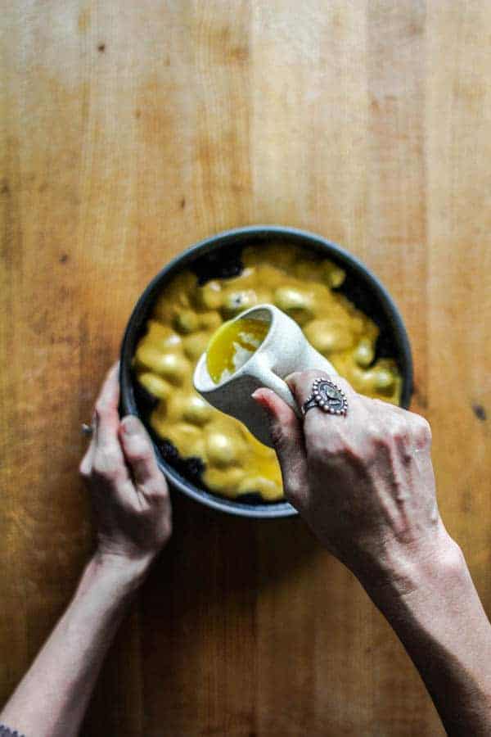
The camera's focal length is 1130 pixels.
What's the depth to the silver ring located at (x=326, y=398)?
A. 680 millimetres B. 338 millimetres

A. 680 millimetres

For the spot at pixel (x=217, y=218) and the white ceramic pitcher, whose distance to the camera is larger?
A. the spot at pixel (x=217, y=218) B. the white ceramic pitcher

A. the spot at pixel (x=217, y=218)

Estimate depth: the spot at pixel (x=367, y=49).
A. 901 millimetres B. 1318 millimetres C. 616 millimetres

A. 901 millimetres

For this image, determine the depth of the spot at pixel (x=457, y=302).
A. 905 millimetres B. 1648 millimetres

A. 905 millimetres

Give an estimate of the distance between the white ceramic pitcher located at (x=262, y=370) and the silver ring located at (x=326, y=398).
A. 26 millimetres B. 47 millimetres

B. 47 millimetres

